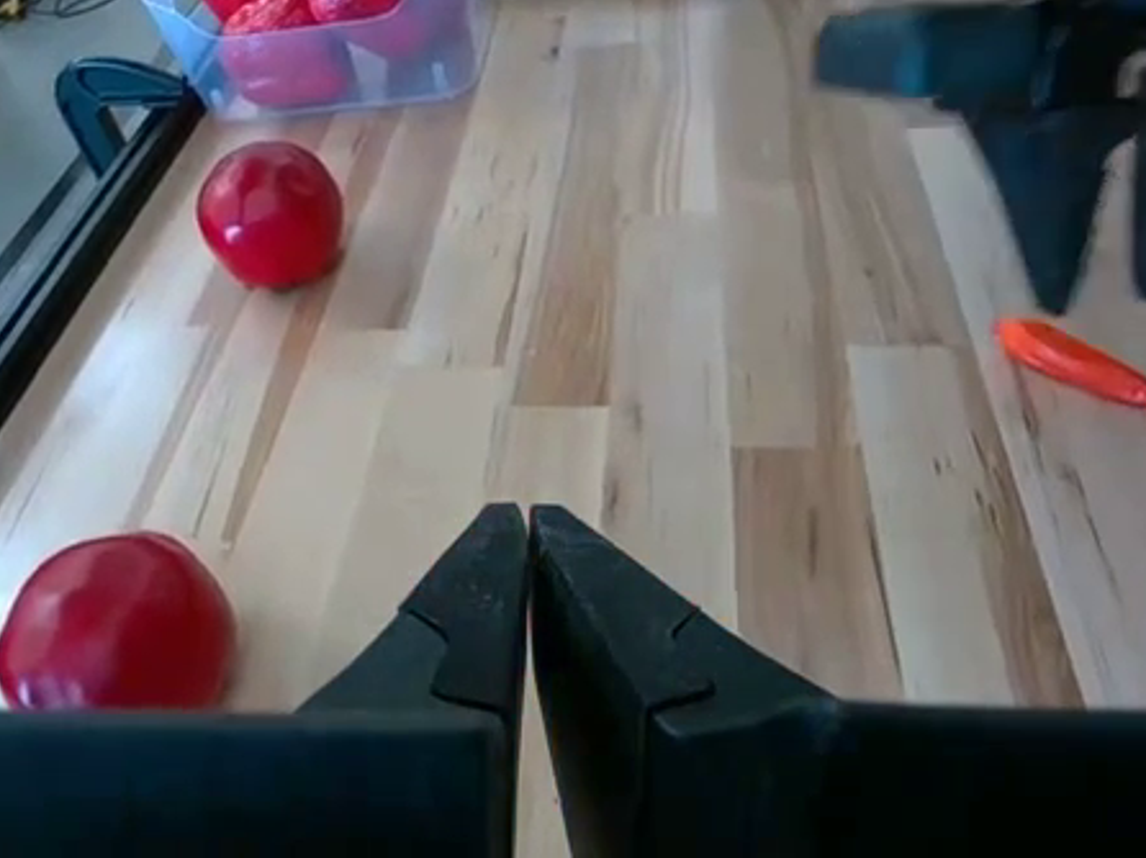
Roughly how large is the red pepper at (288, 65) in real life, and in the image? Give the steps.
Actual size ~ 6.6 cm
Endpoints: (254, 0), (308, 103)
Size in pixels = sqrt((308 - 254)**2 + (103 - 0)**2) = 116 px
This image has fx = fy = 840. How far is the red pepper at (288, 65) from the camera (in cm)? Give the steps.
Depth = focal length * actual size / size in pixels = 840 * 6.6 / 116 = 47.8 cm
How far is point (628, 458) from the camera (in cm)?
30.3
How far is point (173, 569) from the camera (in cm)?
25.3
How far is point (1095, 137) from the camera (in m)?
0.23
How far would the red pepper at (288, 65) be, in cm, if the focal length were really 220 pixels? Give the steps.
Depth = focal length * actual size / size in pixels = 220 * 6.6 / 116 = 12.5 cm
